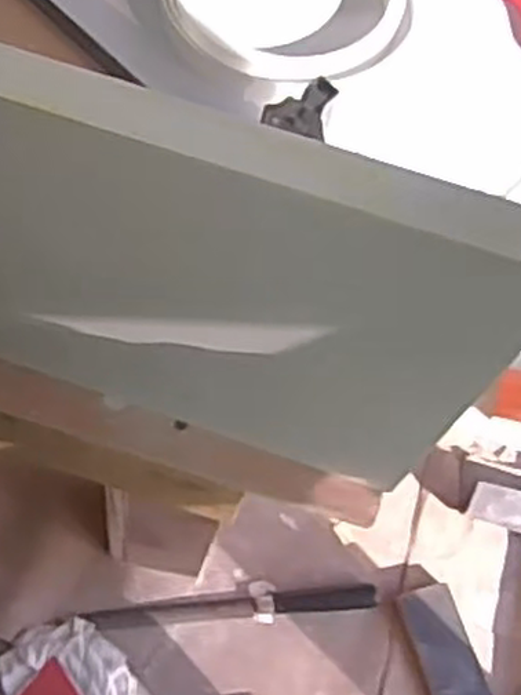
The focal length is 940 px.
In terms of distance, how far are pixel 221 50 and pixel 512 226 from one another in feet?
1.13

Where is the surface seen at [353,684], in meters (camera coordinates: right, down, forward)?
(0.090, 0.334, 1.006)

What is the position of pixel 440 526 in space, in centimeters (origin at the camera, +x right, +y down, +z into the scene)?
(19.5, 19.2, 108.7)

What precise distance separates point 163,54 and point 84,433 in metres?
0.25

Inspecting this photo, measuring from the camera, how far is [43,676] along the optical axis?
0.96 metres

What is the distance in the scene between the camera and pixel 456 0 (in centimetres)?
64.3

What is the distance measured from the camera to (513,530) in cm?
108.7

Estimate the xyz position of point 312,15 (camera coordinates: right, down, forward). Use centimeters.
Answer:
(3.6, -22.8, 62.8)

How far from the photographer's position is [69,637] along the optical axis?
0.98 m

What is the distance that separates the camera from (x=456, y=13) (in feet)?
2.10

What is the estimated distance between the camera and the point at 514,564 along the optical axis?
1.08m

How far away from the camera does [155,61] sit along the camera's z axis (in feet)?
1.97

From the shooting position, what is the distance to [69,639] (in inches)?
38.42

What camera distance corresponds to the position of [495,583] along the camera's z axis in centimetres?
107.6

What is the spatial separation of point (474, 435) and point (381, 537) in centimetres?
16.3

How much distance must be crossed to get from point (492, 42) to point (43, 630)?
71.4cm
